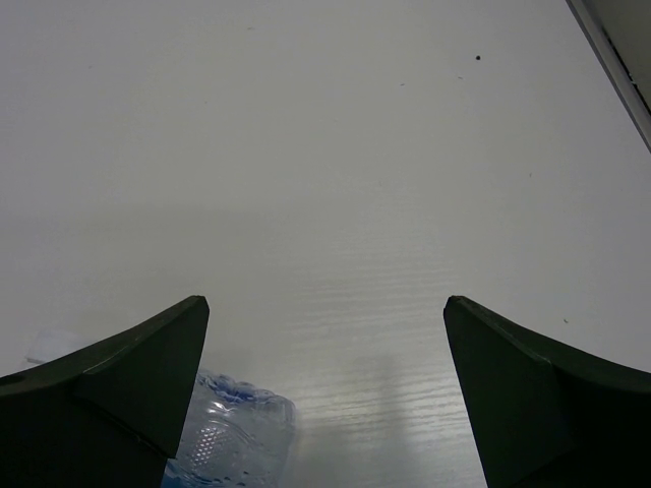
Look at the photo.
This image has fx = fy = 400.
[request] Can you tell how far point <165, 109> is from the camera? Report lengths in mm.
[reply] 282
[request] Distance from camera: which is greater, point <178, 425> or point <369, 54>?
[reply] point <369, 54>
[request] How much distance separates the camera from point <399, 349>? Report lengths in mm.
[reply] 213
